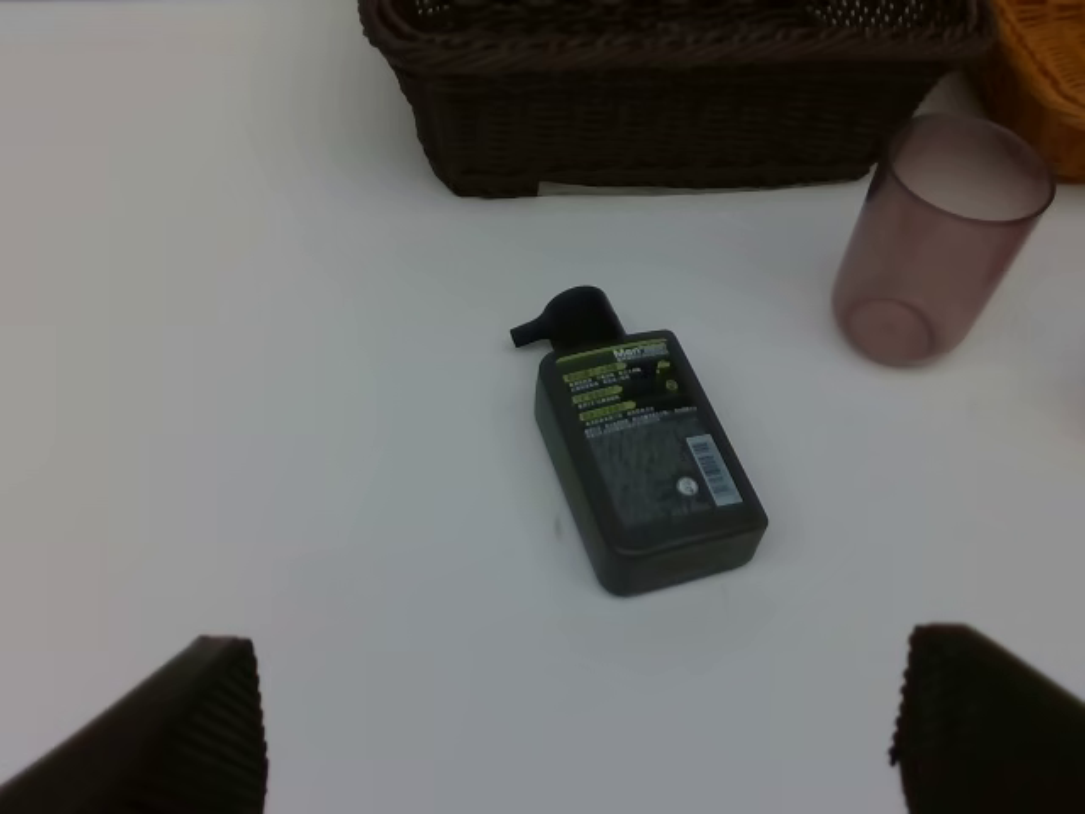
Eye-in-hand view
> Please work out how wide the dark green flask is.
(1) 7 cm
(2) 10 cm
1
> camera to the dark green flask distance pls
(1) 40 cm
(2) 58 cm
1
